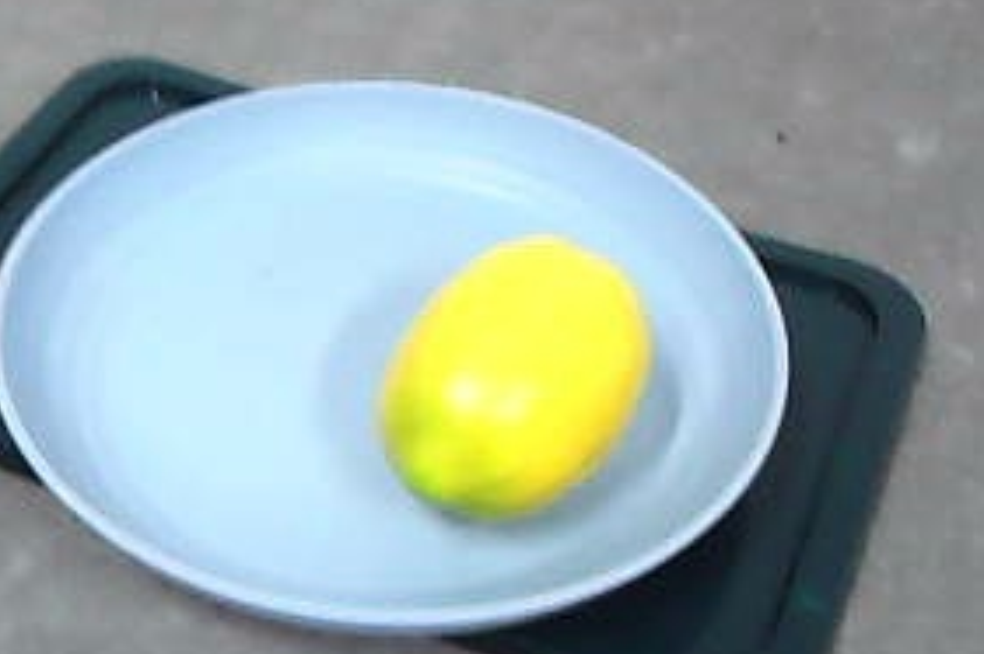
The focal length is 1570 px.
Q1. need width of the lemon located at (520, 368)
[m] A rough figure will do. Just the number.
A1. 0.05

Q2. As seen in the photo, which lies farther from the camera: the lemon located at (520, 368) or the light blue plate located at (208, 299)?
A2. light blue plate

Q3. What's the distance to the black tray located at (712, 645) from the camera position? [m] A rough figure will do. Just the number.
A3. 0.36

